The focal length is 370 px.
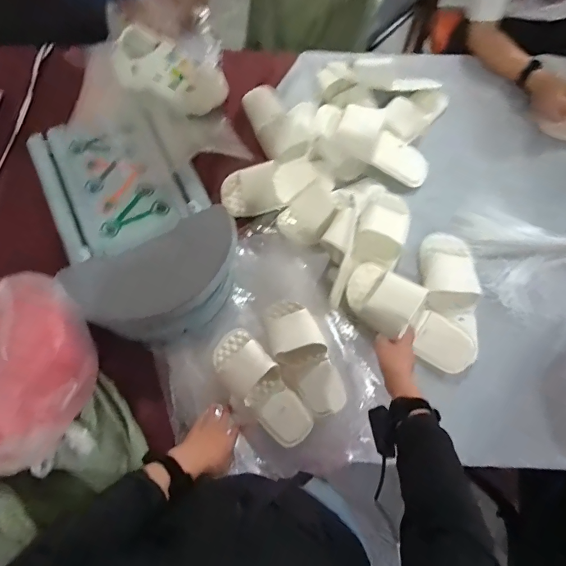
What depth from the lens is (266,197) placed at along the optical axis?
79.2 centimetres

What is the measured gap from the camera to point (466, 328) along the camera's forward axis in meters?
0.726

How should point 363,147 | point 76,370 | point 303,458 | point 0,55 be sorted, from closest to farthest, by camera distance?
point 76,370
point 303,458
point 363,147
point 0,55

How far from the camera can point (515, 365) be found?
0.724 m

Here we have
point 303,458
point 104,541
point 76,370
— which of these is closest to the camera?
point 104,541

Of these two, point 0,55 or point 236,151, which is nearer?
point 236,151

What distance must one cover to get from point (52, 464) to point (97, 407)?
123 mm

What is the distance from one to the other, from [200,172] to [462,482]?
0.703 meters

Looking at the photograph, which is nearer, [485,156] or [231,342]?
[231,342]

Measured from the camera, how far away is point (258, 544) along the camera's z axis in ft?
1.254

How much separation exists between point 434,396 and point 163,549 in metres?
0.534

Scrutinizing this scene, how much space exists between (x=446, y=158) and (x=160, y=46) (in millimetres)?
738

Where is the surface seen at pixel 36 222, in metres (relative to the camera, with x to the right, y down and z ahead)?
(-0.543, -0.133, 0.813)

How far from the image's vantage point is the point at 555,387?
694 millimetres

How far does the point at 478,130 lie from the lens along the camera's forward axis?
0.950m

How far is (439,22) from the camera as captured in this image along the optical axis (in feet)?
4.254

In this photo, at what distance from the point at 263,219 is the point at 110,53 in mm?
509

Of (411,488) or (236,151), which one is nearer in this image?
(411,488)

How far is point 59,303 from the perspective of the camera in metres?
0.570

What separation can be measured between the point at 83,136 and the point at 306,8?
79.8cm

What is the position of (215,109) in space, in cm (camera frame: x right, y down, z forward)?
(-15.4, -39.3, 86.4)

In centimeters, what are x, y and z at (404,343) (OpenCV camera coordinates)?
(19.6, 9.9, 60.5)

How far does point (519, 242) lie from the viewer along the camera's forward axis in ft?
2.600
